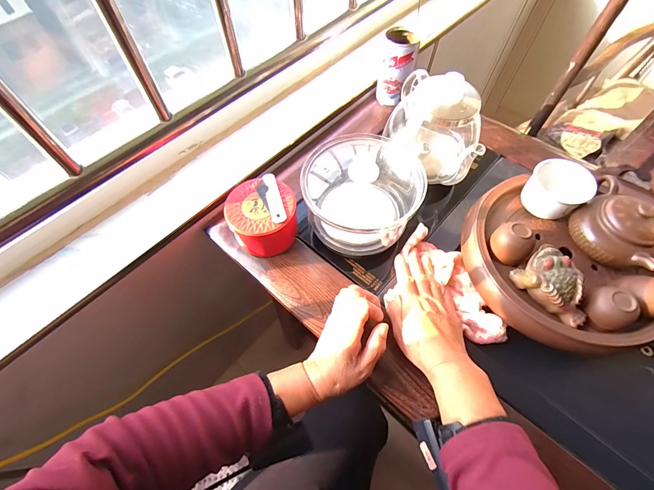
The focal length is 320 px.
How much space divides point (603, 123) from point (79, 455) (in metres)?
1.070

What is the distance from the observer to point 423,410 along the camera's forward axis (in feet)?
1.254

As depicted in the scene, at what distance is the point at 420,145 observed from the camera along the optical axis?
1.786ft

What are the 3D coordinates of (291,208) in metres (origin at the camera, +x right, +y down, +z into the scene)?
(-0.051, -0.052, 0.448)

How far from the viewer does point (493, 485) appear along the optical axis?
0.255 metres

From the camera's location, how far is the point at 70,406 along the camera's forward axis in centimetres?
53.6

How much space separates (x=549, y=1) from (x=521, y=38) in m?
0.129

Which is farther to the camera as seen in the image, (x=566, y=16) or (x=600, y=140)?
(x=566, y=16)

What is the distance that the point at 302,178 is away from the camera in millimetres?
428

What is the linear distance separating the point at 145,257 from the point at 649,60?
1601 mm

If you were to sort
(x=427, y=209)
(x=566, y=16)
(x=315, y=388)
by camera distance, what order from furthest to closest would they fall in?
(x=566, y=16), (x=427, y=209), (x=315, y=388)

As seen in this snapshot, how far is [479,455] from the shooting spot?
273 millimetres

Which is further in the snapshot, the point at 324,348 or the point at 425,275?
the point at 425,275

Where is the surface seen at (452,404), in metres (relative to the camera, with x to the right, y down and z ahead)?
(0.122, 0.155, 0.313)

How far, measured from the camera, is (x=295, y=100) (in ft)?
2.158

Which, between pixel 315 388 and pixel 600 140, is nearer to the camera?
pixel 315 388

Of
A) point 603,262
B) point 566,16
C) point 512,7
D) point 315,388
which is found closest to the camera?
point 315,388

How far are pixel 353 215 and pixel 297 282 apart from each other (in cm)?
14.3

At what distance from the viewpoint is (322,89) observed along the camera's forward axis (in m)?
0.676

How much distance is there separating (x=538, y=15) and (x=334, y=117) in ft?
3.641

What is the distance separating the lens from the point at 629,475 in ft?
1.324

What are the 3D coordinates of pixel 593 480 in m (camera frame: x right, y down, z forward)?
(0.275, 0.244, 0.338)

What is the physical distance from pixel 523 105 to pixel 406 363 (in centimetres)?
152.4
